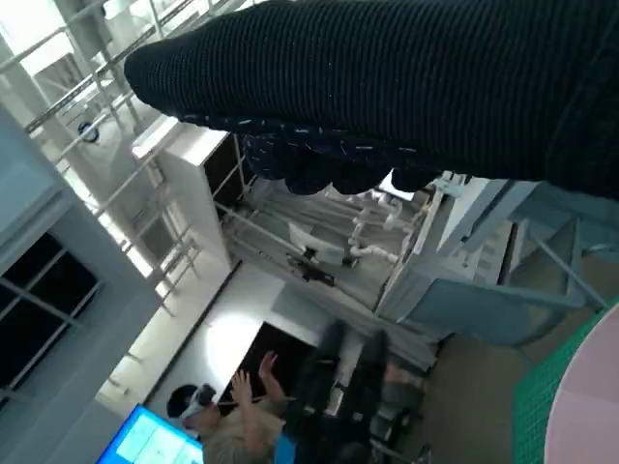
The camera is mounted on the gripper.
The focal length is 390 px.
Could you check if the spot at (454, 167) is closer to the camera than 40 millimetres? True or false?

false

